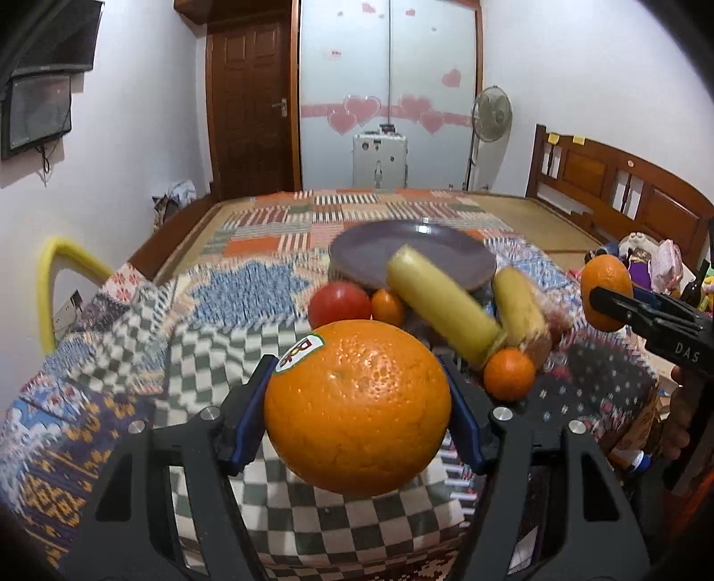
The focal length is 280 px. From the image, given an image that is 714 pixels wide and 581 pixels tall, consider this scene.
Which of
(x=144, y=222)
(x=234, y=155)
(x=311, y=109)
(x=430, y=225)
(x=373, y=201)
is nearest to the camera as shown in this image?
(x=430, y=225)

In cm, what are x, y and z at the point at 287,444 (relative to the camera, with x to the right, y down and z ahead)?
(-2.2, 4.8, 7.3)

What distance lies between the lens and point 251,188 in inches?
99.60

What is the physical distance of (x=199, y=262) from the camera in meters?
0.728

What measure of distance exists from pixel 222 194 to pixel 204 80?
127.6 centimetres

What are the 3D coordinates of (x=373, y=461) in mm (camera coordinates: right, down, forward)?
(5, 49, 67)

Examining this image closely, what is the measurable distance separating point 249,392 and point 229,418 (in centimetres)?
1.5

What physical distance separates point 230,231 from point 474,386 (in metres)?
0.998

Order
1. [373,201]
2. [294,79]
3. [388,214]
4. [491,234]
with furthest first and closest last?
[294,79] > [373,201] > [388,214] > [491,234]

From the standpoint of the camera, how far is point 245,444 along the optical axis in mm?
67

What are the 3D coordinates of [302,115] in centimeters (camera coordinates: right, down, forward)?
(-42.2, -131.2, 176.1)

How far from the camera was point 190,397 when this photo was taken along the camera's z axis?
16.5 cm

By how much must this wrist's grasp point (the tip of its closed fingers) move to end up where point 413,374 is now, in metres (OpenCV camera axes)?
(0.018, -0.008, -0.049)

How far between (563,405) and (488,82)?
2.491 m

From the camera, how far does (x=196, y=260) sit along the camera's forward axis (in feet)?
2.425

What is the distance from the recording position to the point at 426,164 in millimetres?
2084

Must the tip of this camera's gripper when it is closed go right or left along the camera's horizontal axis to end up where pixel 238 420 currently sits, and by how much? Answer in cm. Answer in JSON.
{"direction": "left", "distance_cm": 3.6}

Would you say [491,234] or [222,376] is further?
[491,234]

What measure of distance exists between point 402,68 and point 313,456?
2.369 meters

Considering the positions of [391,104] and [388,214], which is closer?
[388,214]

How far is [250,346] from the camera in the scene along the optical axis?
0.216 meters

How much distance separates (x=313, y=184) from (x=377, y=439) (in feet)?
7.294

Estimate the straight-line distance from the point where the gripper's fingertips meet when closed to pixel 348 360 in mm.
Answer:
50

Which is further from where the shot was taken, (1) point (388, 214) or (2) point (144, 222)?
(2) point (144, 222)

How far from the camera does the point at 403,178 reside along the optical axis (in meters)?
1.756

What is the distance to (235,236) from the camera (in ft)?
2.869

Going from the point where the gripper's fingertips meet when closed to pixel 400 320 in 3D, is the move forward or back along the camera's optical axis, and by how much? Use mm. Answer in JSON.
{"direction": "forward", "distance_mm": 88}
